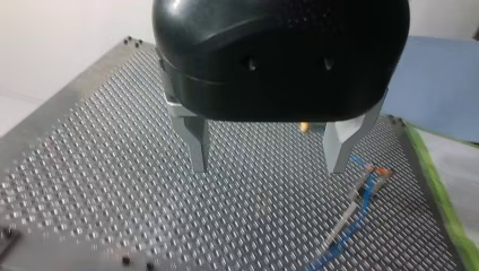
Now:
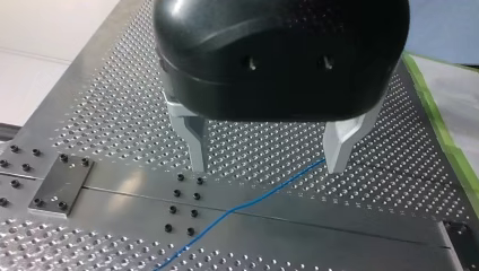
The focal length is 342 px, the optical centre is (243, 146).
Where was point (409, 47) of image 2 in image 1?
[415, 120]
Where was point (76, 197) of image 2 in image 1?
out of view
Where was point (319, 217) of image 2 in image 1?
out of view
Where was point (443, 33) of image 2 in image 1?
[451, 108]
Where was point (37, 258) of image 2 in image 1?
out of view
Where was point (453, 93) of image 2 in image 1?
[462, 173]
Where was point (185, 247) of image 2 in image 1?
out of view
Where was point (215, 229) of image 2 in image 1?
out of view
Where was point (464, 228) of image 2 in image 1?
out of view
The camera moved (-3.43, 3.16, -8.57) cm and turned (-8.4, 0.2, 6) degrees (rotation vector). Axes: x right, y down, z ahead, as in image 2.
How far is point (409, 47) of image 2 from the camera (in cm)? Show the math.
Same point in image 1: (415, 120)
Lens distortion: small
With the camera's turn undone = (415, 120) rotated by (8.4, -0.2, -6) degrees = (412, 50)
Shift in x = 412 - 409 = 3 px, too small to triangulate
Estimated depth: about 113.1 cm
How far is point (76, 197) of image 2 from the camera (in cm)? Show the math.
Same point in image 1: out of view, so can't triangulate
Estimated depth: about 46.7 cm
